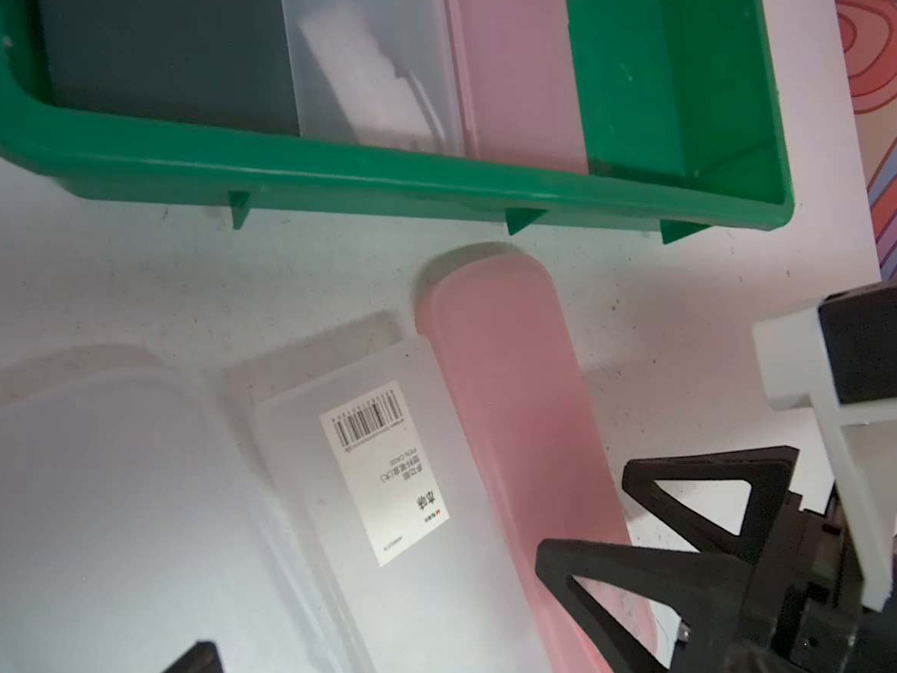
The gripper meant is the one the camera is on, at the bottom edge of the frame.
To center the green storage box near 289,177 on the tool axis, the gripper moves 4.9 cm to the left and 7.1 cm up.
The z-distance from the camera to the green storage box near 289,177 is 14.0 cm.
